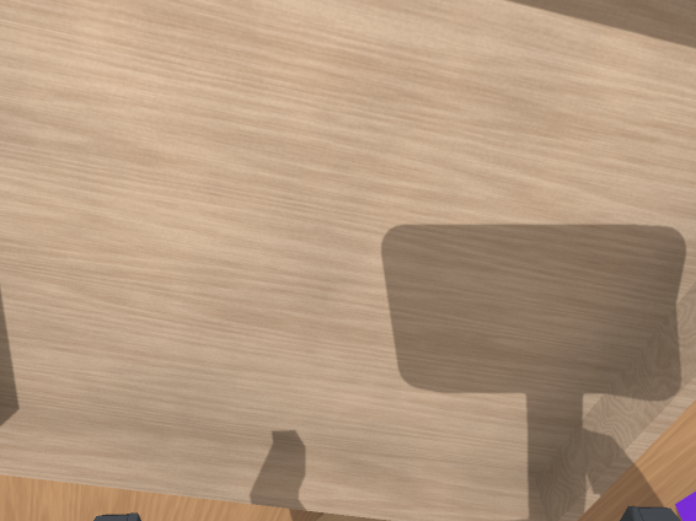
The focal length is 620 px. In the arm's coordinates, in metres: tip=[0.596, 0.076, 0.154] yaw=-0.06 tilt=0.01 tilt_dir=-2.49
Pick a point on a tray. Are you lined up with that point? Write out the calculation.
Tray: pixel (324, 246)
Going straight down, the gripper lands at: (364, 276)
Offset right in the image ≈ -0.012 m
Offset up in the image ≈ 0.010 m
Image right, in the arm's axes = (cos(yaw), sin(yaw)) = (cos(-0.06), sin(-0.06)) = (0.998, -0.060)
Image up, in the arm's axes = (-sin(yaw), cos(yaw)) = (0.060, 0.998)
Move = offset right × image right + offset up × image up = -0.012 × (0.998, -0.060) + 0.010 × (0.060, 0.998) = (-0.011, 0.011) m
Goal = tip + move = (0.596, 0.076) + (-0.011, 0.011) = (0.585, 0.087) m
Distance to move = √((-0.011)² + 0.011²) = 0.016 m
Lined up (within 0.02 m)? 0.016 < 0.02, so yes
